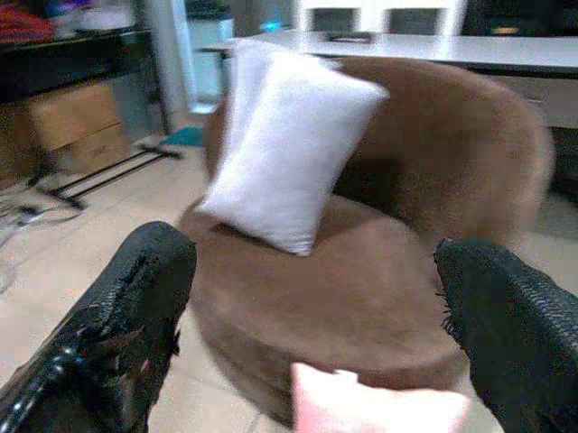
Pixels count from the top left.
**Give me the range from the camera to point (39, 397).
1: 15 inches
2: 8 inches
3: 5 inches**
3

**Point (233, 370) is how far from the camera?
1: 34 inches
2: 55 inches
3: 90 inches
4: 145 inches**
1

**please estimate depth for point (274, 69)
1: 128 inches
2: 65 inches
3: 33 inches**
3

**Who's closer to the camera, point (520, 198) or point (212, 419)?
1: point (212, 419)
2: point (520, 198)**
2

**Say how far point (274, 69) is from point (212, 419).
1: 52 inches
2: 34 inches**
2

